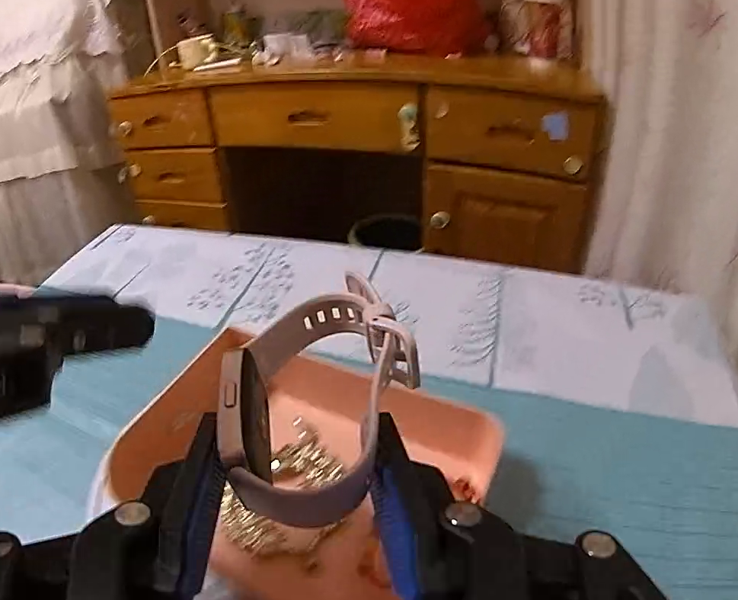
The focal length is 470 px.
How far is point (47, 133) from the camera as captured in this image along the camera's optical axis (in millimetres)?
1023

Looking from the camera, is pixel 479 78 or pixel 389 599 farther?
pixel 479 78

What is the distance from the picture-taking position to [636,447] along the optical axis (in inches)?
9.92

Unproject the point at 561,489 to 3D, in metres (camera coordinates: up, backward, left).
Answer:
(-0.106, -0.235, -0.114)

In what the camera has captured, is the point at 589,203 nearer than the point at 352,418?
No

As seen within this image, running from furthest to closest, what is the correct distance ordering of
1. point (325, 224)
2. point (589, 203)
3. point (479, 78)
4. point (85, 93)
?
point (325, 224)
point (85, 93)
point (589, 203)
point (479, 78)

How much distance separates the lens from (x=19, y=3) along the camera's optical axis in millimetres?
994

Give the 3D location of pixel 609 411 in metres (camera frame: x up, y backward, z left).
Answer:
(-0.072, -0.276, -0.163)

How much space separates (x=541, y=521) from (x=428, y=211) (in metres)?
0.814

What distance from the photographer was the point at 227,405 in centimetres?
10.9

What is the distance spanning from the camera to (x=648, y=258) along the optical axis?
0.540 metres

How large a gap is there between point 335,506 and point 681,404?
11.45 inches

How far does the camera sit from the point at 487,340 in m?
0.335

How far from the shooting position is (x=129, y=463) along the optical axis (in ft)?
0.693

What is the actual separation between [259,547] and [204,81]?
3.298ft

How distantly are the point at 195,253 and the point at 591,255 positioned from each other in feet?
2.288

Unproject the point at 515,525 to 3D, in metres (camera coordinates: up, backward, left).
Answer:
(-0.118, -0.220, -0.082)

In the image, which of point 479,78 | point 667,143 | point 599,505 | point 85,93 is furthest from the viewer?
point 85,93

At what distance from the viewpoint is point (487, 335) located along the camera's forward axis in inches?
13.35

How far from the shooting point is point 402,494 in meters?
0.084

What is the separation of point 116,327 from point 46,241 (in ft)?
4.988

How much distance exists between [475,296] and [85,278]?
38.0cm

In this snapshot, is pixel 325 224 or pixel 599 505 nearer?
pixel 599 505
